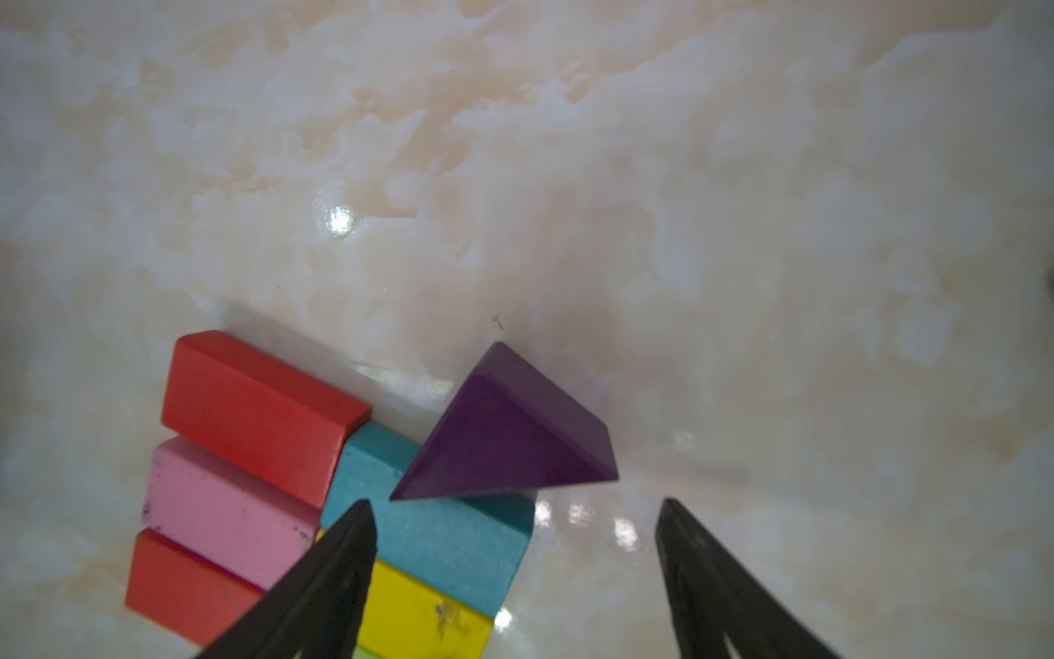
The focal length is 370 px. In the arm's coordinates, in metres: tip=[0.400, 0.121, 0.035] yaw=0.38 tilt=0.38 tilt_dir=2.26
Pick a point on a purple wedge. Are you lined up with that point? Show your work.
Purple wedge: at (508, 434)
Where the gripper would land: (526, 474)
Offset right in the picture ~ -0.002 m
Offset up in the picture ~ 0.025 m
Picture right, in the arm's axes = (cos(yaw), sin(yaw)) = (cos(0.38), sin(0.38)) = (0.929, 0.371)
Picture up, in the arm's axes = (-sin(yaw), cos(yaw)) = (-0.371, 0.929)
Move = offset right * picture right + offset up * picture up = -0.002 * (0.929, 0.371) + 0.025 * (-0.371, 0.929) = (-0.011, 0.022) m
New position = tip + move = (0.400, 0.121) + (-0.011, 0.022) = (0.389, 0.143) m
Distance to move = sqrt((-0.011)**2 + 0.022**2) = 0.025 m
Lined up (within 0.02 m)? 0.025 >= 0.02, so no
